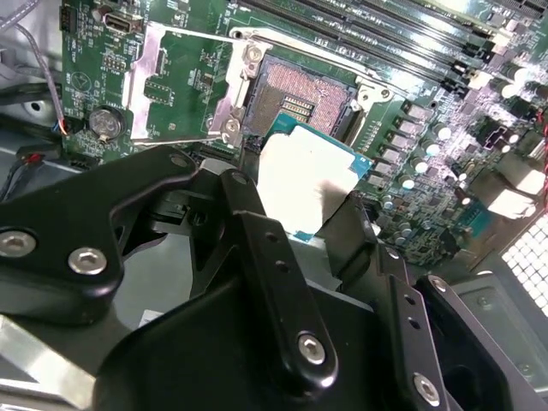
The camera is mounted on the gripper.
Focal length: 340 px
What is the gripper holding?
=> It appears to be holding a CPU with a shiny metal top and green-blue edges.
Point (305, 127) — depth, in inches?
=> 5 in.
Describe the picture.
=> A black gripper with a CPU-like chip between its fingers is near an open socket on a green circuit board inside a metal case.
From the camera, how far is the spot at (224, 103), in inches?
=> 8 in.
